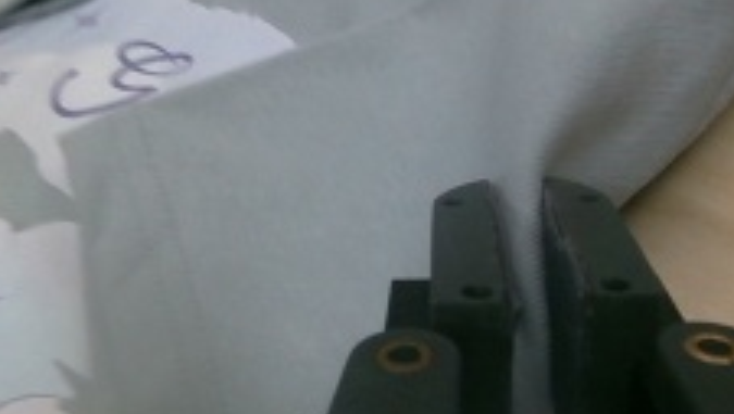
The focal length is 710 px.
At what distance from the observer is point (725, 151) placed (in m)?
0.12

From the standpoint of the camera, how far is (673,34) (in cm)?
10.9

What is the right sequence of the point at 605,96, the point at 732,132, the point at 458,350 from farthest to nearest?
the point at 732,132
the point at 605,96
the point at 458,350

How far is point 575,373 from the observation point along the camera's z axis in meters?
0.08

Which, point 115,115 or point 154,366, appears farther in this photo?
point 115,115

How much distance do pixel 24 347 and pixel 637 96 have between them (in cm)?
12.5

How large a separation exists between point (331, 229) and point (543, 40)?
48mm

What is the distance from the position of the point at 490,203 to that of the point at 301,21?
3.51 inches

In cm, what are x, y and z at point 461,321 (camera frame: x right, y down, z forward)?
(1.0, 1.2, 7.6)

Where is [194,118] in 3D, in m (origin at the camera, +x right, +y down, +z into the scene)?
(-0.035, -0.018, 0.152)

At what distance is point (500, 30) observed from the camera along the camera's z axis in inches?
5.23

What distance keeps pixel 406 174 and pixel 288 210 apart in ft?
0.07

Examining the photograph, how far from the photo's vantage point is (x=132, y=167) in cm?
14.7

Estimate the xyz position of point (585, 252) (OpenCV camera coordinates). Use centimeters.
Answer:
(2.6, 0.5, 8.1)

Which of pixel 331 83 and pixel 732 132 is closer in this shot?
pixel 732 132

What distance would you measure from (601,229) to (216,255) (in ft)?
0.22

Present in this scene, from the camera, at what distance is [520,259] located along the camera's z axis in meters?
0.10

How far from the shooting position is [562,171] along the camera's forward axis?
10.7 centimetres

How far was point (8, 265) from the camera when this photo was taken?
0.16m

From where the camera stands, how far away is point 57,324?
148 mm

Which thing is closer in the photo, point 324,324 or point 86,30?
point 324,324

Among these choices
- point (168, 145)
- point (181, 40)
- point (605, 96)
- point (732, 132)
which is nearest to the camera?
point (605, 96)

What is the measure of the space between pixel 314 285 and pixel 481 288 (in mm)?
41
